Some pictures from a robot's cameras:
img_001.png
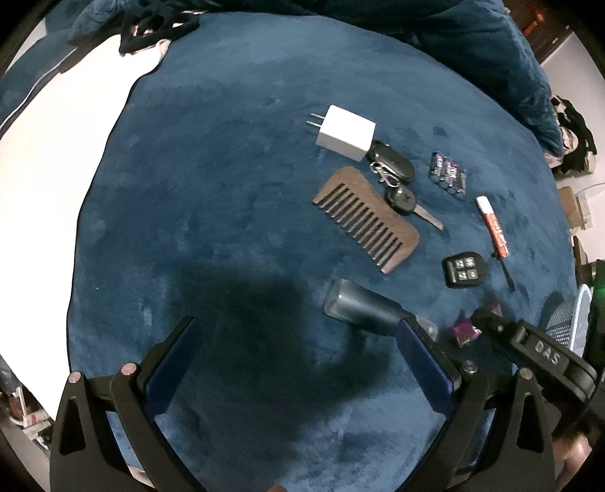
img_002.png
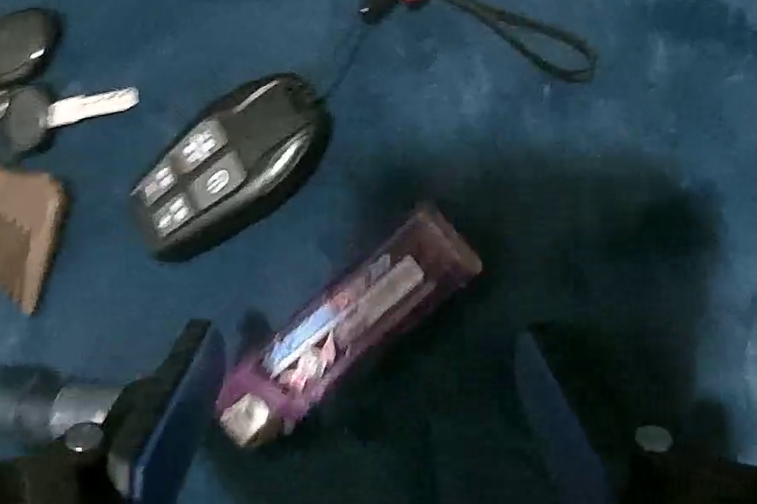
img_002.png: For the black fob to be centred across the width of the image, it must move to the right.
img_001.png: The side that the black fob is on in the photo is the right.
